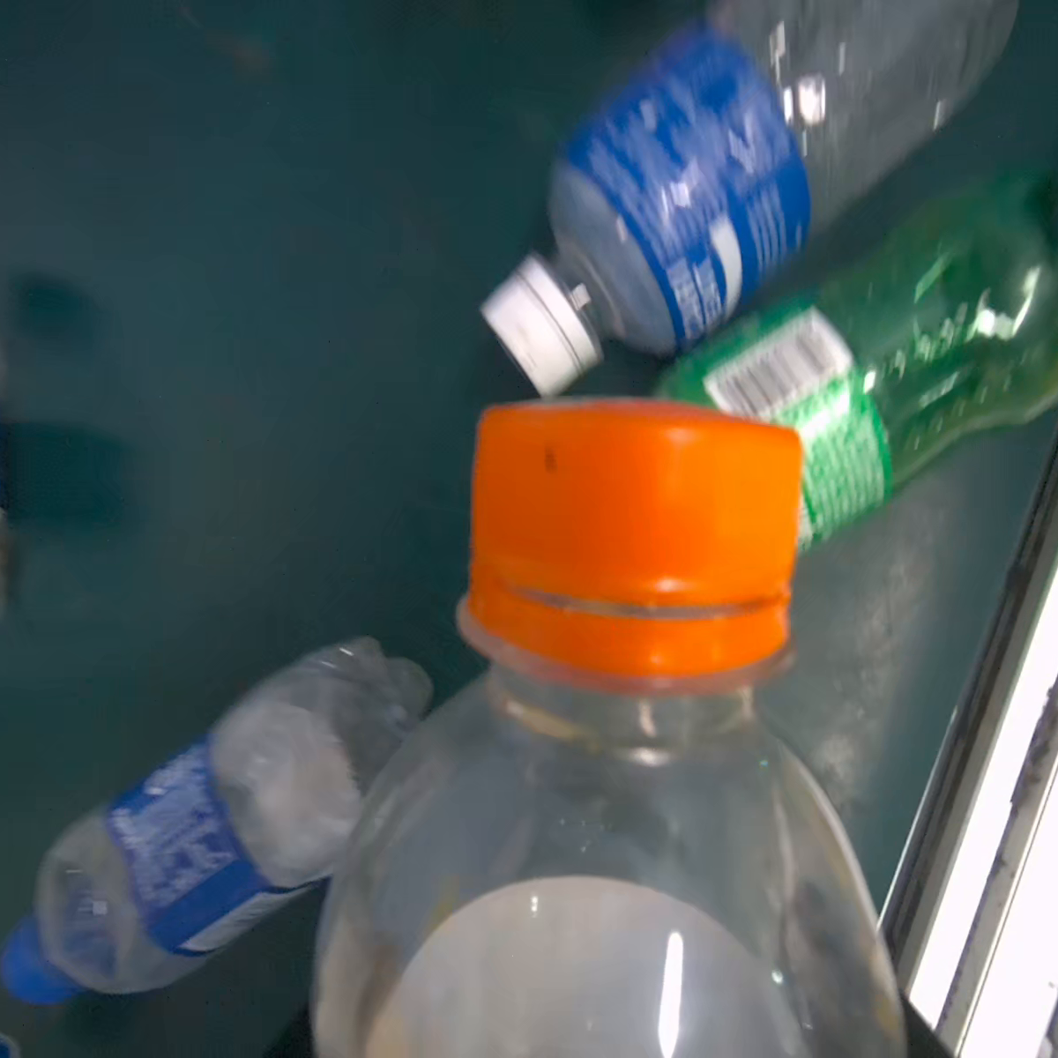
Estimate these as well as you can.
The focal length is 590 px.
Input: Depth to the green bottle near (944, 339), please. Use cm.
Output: 15.1
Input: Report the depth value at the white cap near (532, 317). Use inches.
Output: 6.1
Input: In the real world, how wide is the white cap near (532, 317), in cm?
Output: 2.1
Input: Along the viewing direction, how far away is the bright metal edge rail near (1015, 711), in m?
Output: 0.173
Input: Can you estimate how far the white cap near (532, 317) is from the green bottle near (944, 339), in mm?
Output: 106
